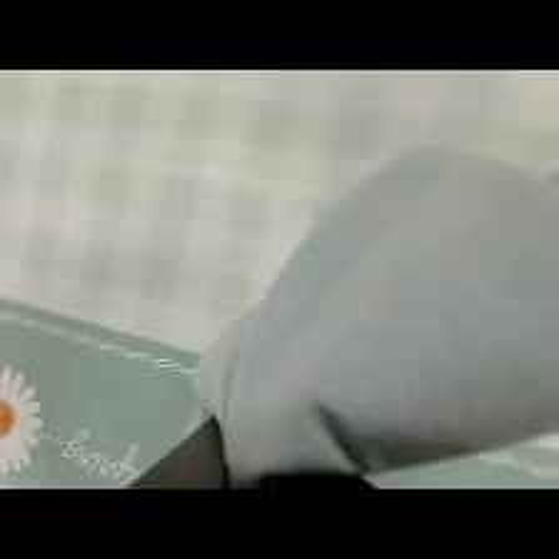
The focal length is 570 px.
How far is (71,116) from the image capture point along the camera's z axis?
23.08 inches

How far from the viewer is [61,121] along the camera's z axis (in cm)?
59.2

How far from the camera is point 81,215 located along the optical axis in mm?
605

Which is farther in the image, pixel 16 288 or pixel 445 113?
pixel 16 288

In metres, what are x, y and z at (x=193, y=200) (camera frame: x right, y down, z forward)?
(-0.047, -0.105, 0.547)

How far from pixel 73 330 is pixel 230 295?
7.50 inches

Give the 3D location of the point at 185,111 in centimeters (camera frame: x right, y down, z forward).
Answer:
(-5.4, -18.9, 54.3)

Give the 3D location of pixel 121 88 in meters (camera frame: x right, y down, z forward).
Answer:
(-0.118, -0.216, 0.557)

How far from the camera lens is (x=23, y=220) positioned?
0.64 meters

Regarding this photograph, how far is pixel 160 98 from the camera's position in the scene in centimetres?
54.6

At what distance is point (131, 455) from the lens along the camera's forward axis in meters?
0.59

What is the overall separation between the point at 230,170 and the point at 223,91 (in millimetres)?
76

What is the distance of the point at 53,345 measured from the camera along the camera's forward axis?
63.0 centimetres

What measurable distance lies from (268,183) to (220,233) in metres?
0.06

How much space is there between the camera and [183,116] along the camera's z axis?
0.54 m

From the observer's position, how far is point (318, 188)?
0.50m

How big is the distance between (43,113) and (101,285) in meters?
0.19

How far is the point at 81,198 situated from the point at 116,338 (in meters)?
0.15

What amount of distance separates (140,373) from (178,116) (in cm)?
25.6
